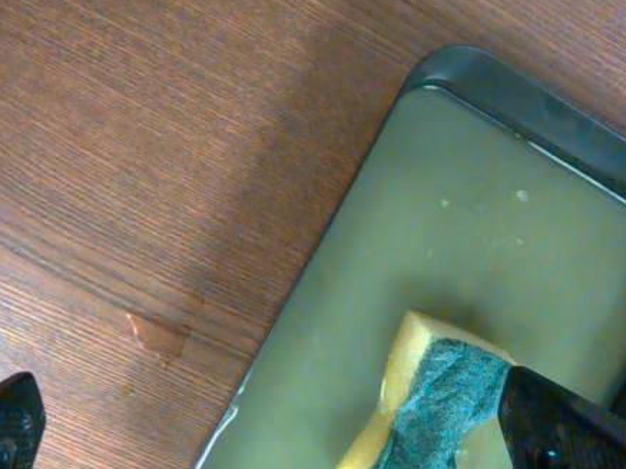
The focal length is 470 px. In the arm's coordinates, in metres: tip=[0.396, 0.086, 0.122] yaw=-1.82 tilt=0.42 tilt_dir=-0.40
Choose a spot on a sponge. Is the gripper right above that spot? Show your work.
Sponge: at (447, 368)
Where the gripper would land: (255, 290)
Error right in the picture ≈ 0.084 m
Error up in the picture ≈ -0.031 m
Picture right, in the arm's axes = (cos(yaw), sin(yaw)) = (cos(-1.82), sin(-1.82)) = (-0.247, -0.969)
Picture up, in the arm's axes = (-sin(yaw), cos(yaw)) = (0.969, -0.247)
Move = error right × picture right + error up × picture up = 0.084 × (-0.247, -0.969) + (-0.031) × (0.969, -0.247) = (-0.051, -0.074) m
Goal = tip + move = (0.396, 0.086) + (-0.051, -0.074) = (0.345, 0.012) m
Distance to move = √((-0.051)² + (-0.074)²) = 0.090 m
Lined up (within 0.02 m)? 0.090 ≥ 0.02, so no
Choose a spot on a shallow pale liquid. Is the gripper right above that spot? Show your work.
Shallow pale liquid: at (479, 238)
Where the gripper would land: (255, 290)
Error right in the picture ≈ 0.110 m
Error up in the picture ≈ 0.026 m
Picture right, in the arm's axes = (cos(yaw), sin(yaw)) = (cos(-1.82), sin(-1.82)) = (-0.247, -0.969)
Picture up, in the arm's axes = (-sin(yaw), cos(yaw)) = (0.969, -0.247)
Move = error right × picture right + error up × picture up = 0.110 × (-0.247, -0.969) + 0.026 × (0.969, -0.247) = (-0.002, -0.113) m
Goal = tip + move = (0.396, 0.086) + (-0.002, -0.113) = (0.394, -0.027) m
Distance to move = √((-0.002)² + (-0.113)²) = 0.113 m
Lined up (within 0.02 m)? 0.113 ≥ 0.02, so no
